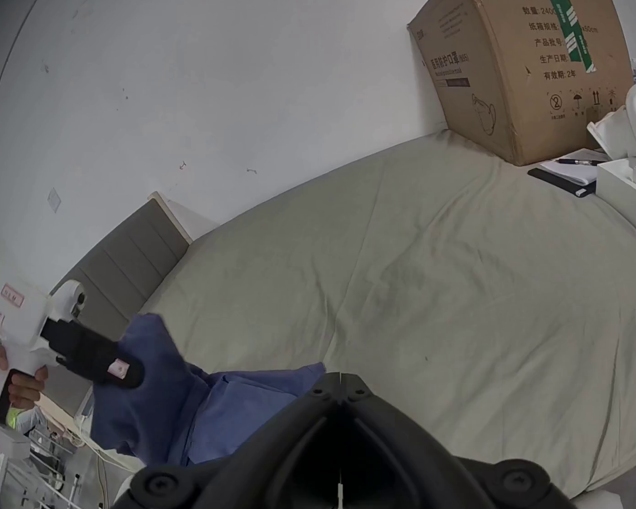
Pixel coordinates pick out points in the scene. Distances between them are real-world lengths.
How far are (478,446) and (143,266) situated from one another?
136.1 centimetres

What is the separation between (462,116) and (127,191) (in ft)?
5.918

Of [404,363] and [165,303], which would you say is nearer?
[404,363]

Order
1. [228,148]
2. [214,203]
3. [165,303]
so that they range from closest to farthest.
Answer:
[165,303]
[228,148]
[214,203]

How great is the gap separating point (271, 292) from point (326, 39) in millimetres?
1021

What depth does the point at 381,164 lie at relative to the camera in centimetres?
88.3

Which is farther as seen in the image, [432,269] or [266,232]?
[266,232]

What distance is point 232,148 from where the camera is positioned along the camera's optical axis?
115.1 centimetres

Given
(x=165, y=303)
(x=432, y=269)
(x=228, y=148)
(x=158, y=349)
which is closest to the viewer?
(x=158, y=349)

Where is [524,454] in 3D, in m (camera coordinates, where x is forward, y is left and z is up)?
(0.127, -0.176, -0.172)

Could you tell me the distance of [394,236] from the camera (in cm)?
48.5

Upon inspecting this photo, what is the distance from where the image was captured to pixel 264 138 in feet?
3.651

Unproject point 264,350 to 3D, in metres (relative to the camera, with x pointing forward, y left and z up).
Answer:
(0.400, 0.090, -0.156)

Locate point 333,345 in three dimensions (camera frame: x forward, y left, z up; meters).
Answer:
(0.343, -0.021, -0.125)

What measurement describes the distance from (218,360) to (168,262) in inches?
40.28

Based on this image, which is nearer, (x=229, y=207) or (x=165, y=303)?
(x=165, y=303)

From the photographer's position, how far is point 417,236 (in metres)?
0.446

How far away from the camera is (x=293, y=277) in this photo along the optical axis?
1.761 ft

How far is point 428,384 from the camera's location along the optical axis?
9.27 inches

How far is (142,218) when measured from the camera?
115.8 cm

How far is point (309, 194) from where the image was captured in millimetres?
974

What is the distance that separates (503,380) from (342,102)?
111.2 cm

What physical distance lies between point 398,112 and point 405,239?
801 millimetres
